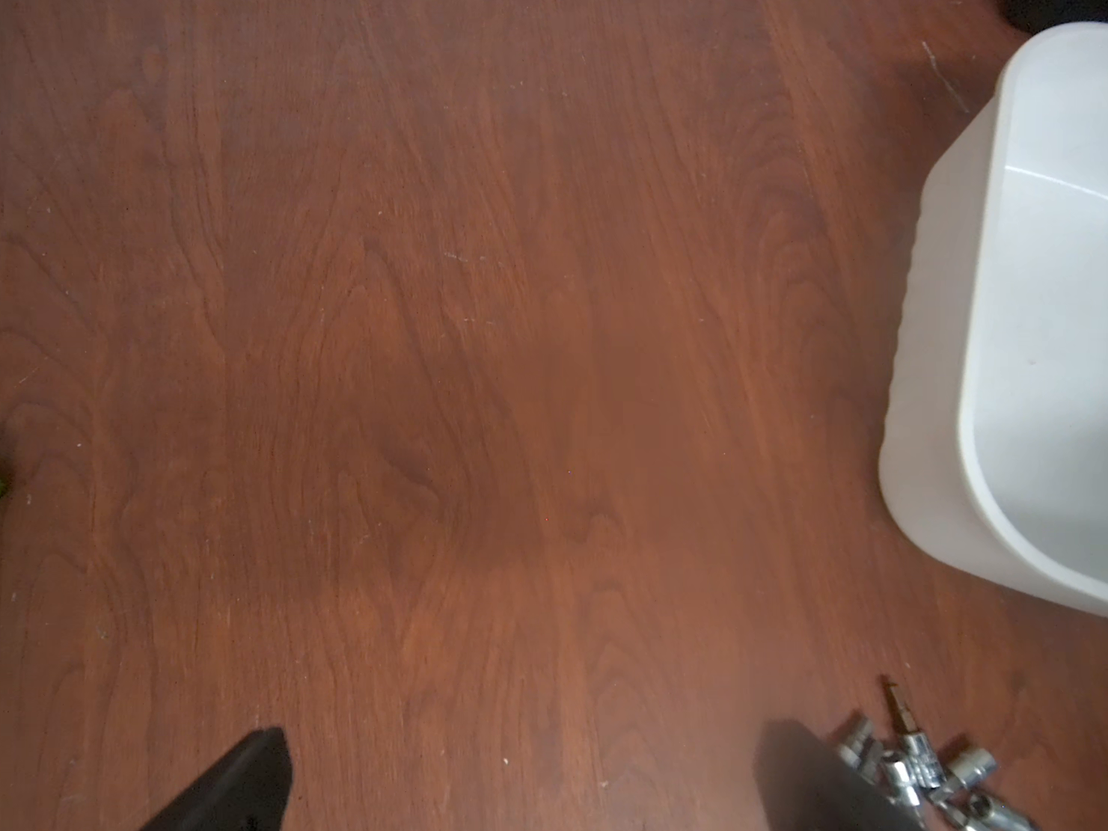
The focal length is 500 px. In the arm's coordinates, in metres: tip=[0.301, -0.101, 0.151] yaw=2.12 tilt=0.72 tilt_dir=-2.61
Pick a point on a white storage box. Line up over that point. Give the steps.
White storage box: pixel (1070, 453)
Where the gripper would land: (525, 649)
Gap right in the image ≈ 0.279 m
Gap up in the image ≈ 0.087 m
Image right, in the arm's axes = (cos(yaw), sin(yaw)) = (cos(2.12), sin(2.12)) = (-0.522, 0.853)
Image up, in the arm's axes = (-sin(yaw), cos(yaw)) = (-0.853, -0.522)
Move = gap right * image right + gap up * image up = 0.279 * (-0.522, 0.853) + 0.087 * (-0.853, -0.522) = (-0.220, 0.193) m
New position = tip + move = (0.301, -0.101) + (-0.220, 0.193) = (0.081, 0.092) m
Distance to move = sqrt((-0.220)^2 + 0.193^2) = 0.293 m
Already lined up (within 0.02 m)? 0.293 >= 0.02, so no
